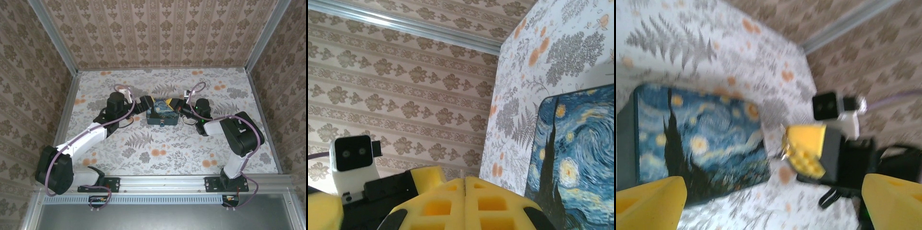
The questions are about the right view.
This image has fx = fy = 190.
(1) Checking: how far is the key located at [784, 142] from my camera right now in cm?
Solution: 19.2 centimeters.
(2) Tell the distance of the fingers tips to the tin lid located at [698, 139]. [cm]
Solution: 14.4 centimeters.
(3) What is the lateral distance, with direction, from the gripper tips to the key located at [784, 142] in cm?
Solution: Right: 1.2 centimeters.
